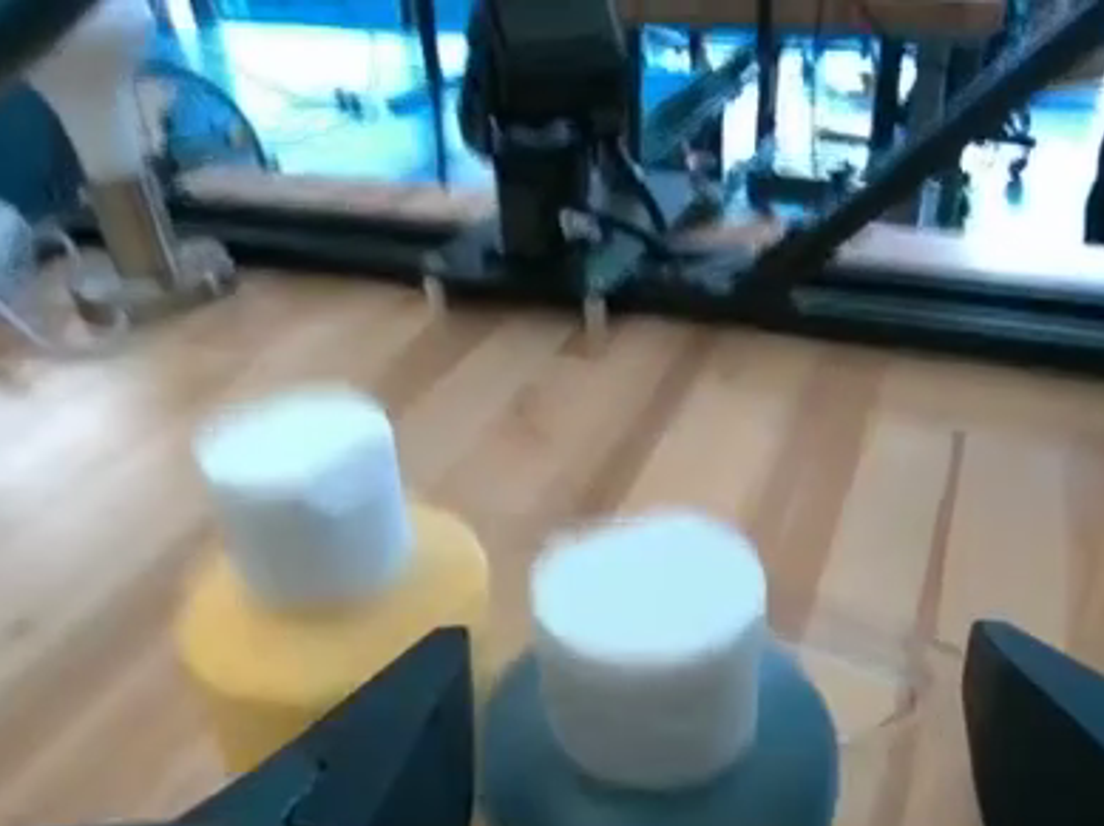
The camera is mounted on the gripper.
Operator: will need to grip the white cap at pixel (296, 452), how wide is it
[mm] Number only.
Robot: 27
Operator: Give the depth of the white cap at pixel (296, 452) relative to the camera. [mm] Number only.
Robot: 130
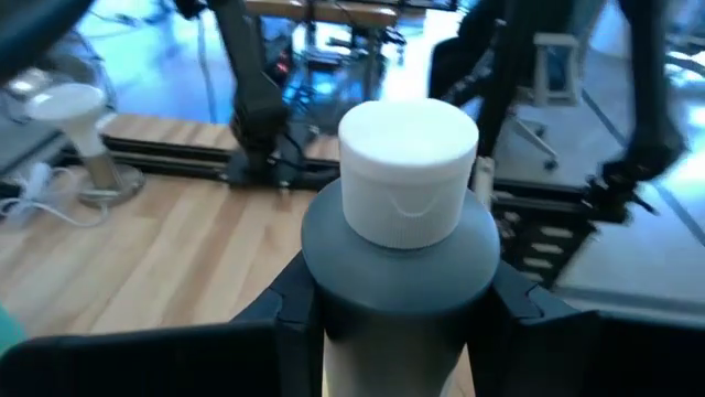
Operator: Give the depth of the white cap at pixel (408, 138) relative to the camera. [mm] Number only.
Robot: 69
